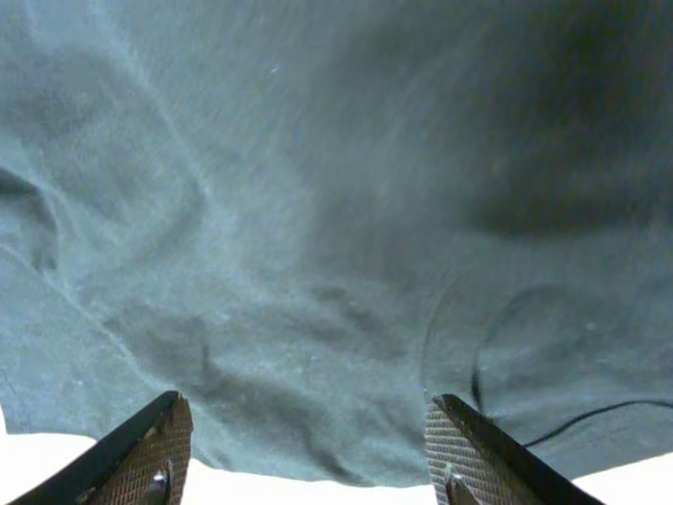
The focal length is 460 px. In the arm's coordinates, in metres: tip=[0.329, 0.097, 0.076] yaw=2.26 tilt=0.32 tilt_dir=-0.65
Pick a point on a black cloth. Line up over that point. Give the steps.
Black cloth: pixel (318, 211)
Spot straight below the gripper: (379, 240)
Error right in the picture ≈ -0.023 m
Error up in the picture ≈ 0.008 m
Picture right, in the arm's axes = (cos(yaw), sin(yaw)) = (cos(2.26), sin(2.26)) = (-0.636, 0.772)
Picture up, in the arm's axes = (-sin(yaw), cos(yaw)) = (-0.772, -0.636)
Move = error right · picture right + error up · picture up = -0.023 · (-0.636, 0.772) + 0.008 · (-0.772, -0.636) = (0.008, -0.023) m
Goal = tip + move = (0.329, 0.097) + (0.008, -0.023) = (0.337, 0.074) m
Length of the move = √(0.008² + (-0.023)²) = 0.024 m
Already lined up (within 0.02 m)? 0.024 ≥ 0.02, so no
